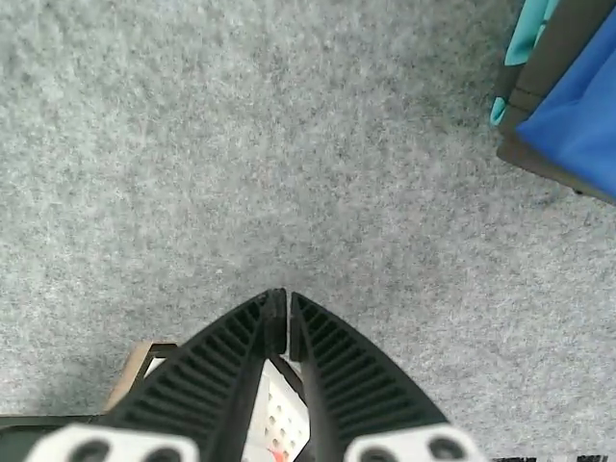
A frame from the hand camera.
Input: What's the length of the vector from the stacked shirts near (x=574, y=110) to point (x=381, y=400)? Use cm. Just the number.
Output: 11.5
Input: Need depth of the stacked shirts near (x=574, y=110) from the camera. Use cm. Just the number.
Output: 14.1
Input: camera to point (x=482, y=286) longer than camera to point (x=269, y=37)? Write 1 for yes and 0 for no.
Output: 1
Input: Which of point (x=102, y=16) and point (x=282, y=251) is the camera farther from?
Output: point (x=282, y=251)
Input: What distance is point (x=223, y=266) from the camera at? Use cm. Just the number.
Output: 22.8
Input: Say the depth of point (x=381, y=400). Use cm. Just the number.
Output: 8.9
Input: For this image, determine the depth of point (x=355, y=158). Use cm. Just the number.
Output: 20.8
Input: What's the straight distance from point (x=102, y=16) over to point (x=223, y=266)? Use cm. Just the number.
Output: 12.5
